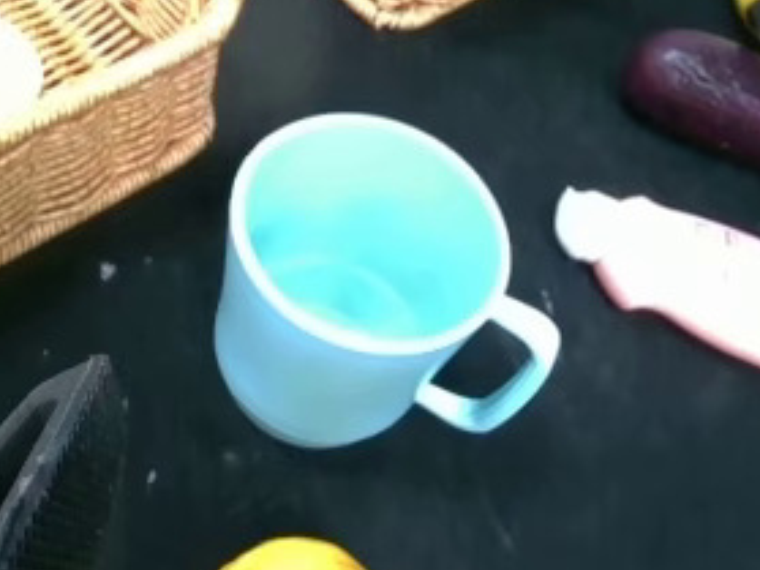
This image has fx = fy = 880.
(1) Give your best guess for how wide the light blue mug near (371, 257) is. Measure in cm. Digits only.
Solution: 7.9
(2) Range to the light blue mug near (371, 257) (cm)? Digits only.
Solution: 31.1
